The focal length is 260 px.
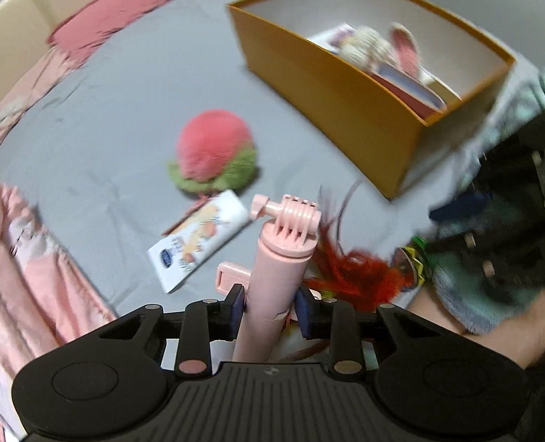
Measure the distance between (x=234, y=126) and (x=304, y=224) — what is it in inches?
6.73

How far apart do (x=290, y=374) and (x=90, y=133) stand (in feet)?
1.674

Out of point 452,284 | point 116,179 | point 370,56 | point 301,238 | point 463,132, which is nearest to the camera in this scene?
point 301,238

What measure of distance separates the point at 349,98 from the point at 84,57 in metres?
0.933

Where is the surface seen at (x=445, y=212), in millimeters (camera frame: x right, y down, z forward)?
(148, -8, 191)

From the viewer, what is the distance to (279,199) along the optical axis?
0.265m

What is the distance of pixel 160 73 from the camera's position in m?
0.410

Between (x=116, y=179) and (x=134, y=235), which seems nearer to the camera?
(x=134, y=235)

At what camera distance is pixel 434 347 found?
60 millimetres

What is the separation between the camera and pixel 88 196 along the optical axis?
1.043 feet

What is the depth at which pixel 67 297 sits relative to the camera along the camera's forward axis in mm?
230

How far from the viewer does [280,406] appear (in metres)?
0.048

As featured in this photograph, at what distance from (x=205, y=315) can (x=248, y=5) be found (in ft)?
1.203

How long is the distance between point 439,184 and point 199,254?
26.0 cm

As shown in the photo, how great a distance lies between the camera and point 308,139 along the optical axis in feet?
0.943

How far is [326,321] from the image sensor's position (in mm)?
94

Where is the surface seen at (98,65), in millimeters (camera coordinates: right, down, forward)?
(-494, -444, 528)

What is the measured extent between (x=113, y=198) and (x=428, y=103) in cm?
36.7

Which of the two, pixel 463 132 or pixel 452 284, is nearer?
pixel 452 284

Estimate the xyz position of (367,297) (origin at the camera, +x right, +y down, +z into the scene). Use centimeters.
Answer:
(7.8, 6.3, 20.0)

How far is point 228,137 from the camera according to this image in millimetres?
236

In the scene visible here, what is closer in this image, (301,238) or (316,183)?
(301,238)

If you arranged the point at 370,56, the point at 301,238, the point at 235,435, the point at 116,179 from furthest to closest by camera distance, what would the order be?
1. the point at 116,179
2. the point at 370,56
3. the point at 301,238
4. the point at 235,435
